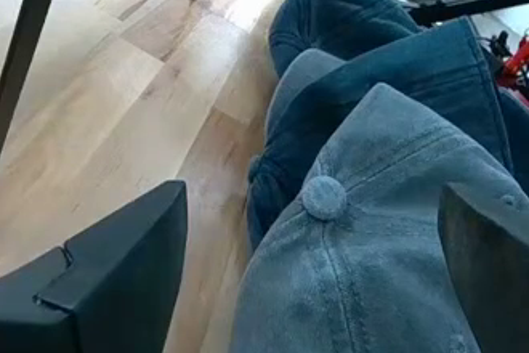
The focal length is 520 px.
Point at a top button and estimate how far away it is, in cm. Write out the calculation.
Pixel: (324, 199)
Edges: (325, 177), (325, 220)
Size in the image = 220 - 177 = 43 px
Physical size: about 1.4 cm
Depth = focal length * physical size / size in the image = 520 * 1.4 / 43 = 16.9 cm
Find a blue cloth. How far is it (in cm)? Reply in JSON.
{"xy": [339, 20], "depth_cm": 42.6}
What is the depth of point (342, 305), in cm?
15.0
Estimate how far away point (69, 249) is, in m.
0.073
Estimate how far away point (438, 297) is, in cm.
15.2
